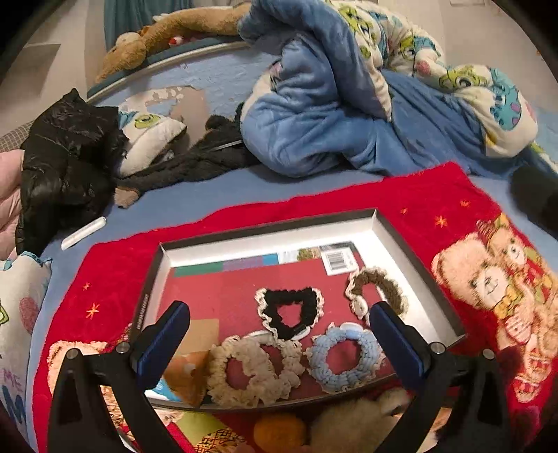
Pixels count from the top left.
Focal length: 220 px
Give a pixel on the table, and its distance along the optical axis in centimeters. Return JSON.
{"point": null, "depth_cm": null}
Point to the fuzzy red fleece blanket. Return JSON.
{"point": [435, 194]}
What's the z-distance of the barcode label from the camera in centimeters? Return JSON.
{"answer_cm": 25.4}
